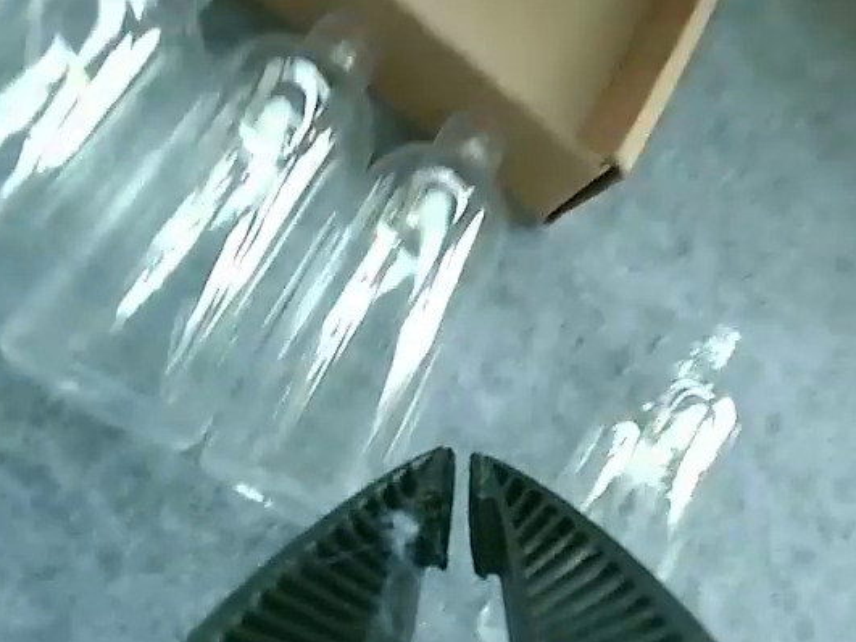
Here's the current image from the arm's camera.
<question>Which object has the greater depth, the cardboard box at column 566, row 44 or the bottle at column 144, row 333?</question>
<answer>The cardboard box.</answer>
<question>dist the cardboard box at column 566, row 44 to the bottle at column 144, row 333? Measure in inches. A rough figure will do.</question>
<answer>7 in.</answer>
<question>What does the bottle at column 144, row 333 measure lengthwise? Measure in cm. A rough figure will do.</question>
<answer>11 cm.</answer>
